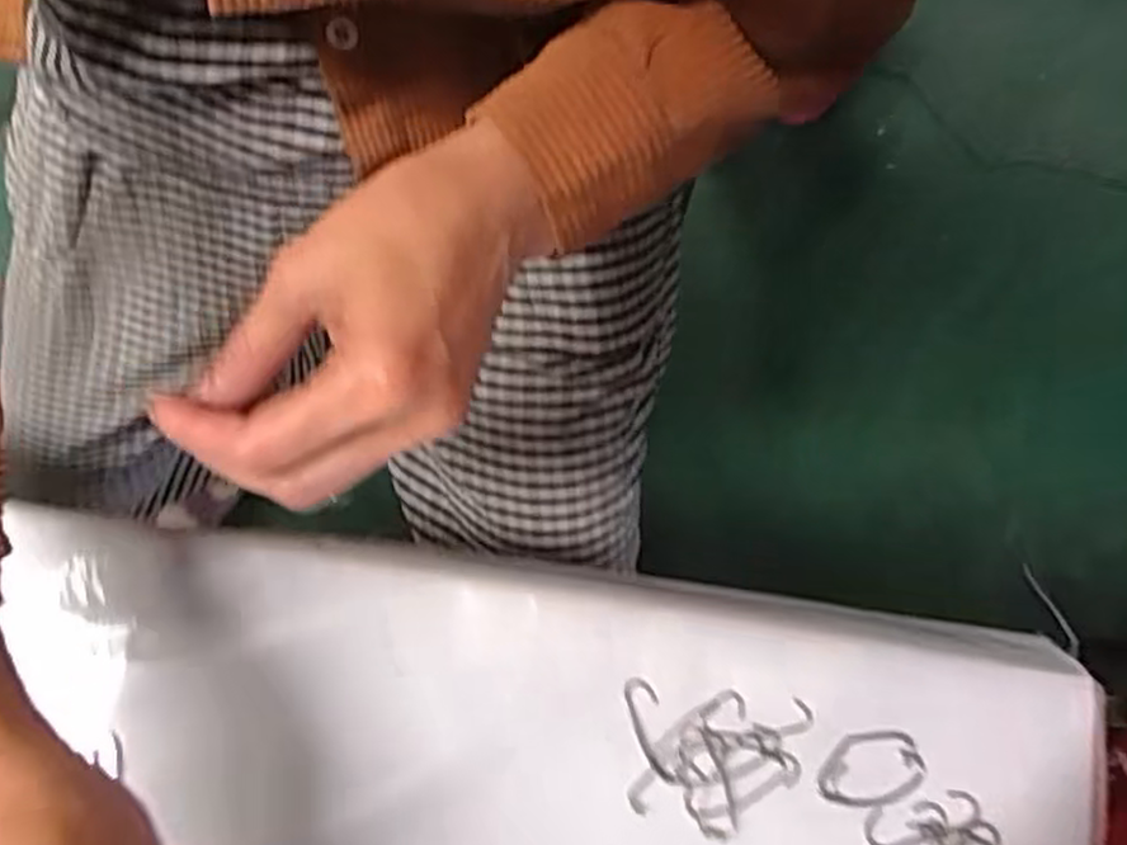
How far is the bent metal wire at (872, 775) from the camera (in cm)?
33.8
